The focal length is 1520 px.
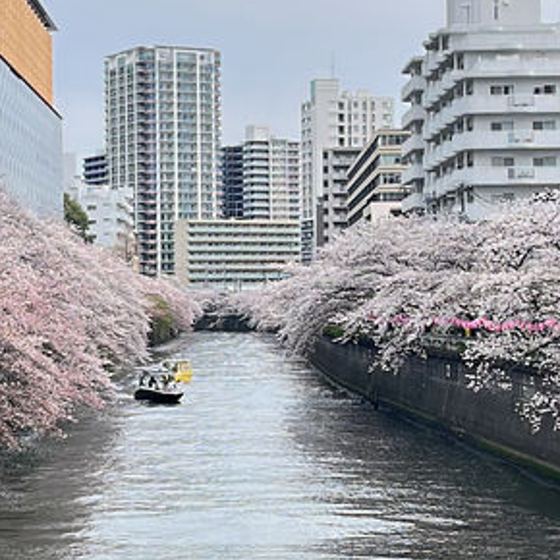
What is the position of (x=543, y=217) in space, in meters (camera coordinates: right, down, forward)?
(9.08, -2.16, 52.70)

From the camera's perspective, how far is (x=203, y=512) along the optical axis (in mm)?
38985

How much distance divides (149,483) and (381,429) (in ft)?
64.9

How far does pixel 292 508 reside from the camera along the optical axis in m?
39.9

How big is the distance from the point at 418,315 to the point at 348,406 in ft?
28.9

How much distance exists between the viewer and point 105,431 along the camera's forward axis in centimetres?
6089

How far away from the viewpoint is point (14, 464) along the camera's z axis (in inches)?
1978

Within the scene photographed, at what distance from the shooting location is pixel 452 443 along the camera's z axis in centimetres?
5725

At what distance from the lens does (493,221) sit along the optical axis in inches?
2352

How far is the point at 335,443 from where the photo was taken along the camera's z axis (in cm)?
5663

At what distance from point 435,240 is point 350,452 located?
83.0 feet

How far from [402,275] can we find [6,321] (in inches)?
1255

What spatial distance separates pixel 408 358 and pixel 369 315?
370 centimetres

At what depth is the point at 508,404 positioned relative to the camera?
52.3 metres

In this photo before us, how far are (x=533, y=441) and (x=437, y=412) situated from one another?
16222 millimetres

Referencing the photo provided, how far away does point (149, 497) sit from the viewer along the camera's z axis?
4163 cm

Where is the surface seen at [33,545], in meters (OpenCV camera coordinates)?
(-5.56, 5.99, 34.20)

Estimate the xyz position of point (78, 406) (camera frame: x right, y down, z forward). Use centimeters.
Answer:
(-928, 582, 6971)

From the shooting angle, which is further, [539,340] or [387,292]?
[387,292]
